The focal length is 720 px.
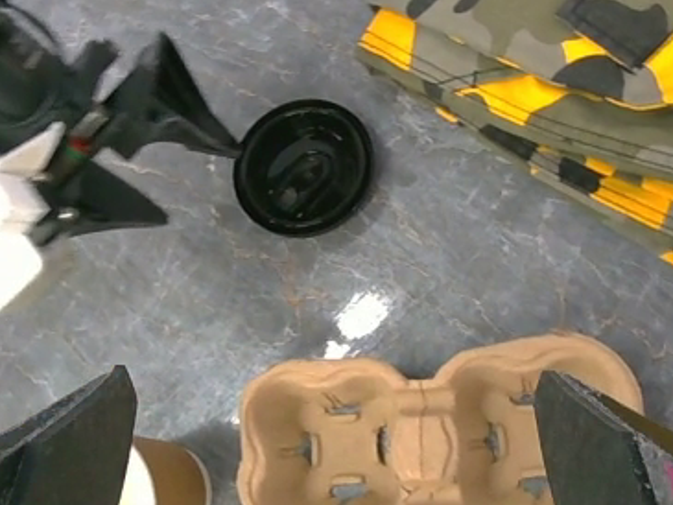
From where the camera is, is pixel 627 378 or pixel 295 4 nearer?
pixel 627 378

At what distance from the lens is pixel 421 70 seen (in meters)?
0.424

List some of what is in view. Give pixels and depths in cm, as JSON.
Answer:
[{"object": "pulp carrier", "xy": [430, 439], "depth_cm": 36.5}]

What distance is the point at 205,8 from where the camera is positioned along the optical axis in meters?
0.525

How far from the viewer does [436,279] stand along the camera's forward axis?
43.1 cm

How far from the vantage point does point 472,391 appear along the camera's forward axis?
1.275ft

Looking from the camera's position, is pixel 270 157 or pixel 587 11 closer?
pixel 587 11

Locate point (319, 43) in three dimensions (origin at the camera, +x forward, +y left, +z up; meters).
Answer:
(0.491, 0.011, 0.139)

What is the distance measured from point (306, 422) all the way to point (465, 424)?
100 mm

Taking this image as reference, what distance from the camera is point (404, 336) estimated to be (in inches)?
16.88

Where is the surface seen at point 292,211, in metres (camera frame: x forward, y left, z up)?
(0.459, 0.028, 0.026)

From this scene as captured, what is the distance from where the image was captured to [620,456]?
10.5 cm

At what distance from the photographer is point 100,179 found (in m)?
0.419

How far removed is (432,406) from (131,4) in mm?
373

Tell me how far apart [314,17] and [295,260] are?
0.168 meters

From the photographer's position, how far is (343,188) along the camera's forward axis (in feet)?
1.466

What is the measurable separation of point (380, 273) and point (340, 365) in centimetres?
7.6

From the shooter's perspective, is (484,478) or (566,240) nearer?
(484,478)
